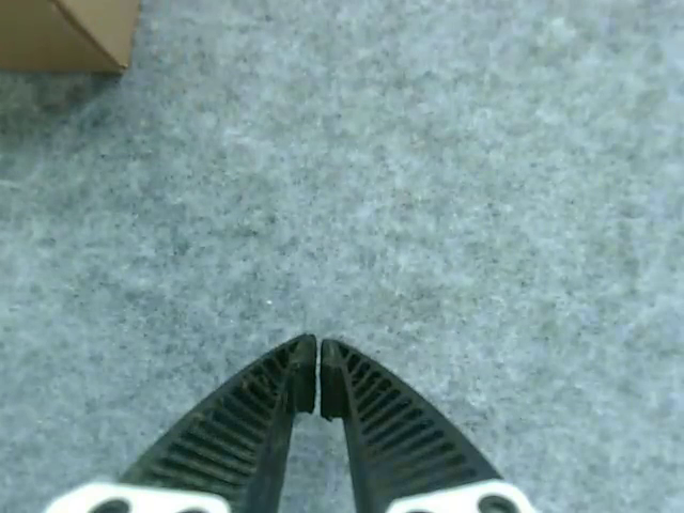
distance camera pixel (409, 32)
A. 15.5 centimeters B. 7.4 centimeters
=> A.
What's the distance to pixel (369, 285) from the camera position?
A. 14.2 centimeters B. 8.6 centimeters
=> A.
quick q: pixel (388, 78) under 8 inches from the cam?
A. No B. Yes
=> B.
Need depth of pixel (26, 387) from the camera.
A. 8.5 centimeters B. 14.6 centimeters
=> B.
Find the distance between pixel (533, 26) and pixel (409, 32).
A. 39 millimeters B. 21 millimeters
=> A.
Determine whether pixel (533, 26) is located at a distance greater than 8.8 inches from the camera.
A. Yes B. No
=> B.
